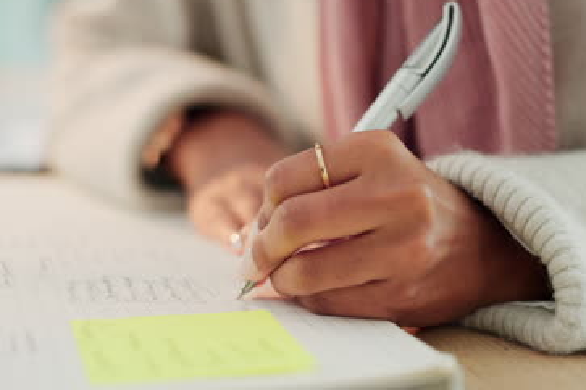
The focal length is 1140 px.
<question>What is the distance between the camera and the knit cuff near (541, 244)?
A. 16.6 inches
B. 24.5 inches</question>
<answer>A</answer>
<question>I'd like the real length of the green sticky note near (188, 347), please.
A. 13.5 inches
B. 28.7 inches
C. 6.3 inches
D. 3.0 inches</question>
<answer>D</answer>
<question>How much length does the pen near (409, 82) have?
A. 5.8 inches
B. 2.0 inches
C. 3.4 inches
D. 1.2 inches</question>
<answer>A</answer>
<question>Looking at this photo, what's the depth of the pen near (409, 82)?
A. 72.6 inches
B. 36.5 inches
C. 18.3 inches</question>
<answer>C</answer>
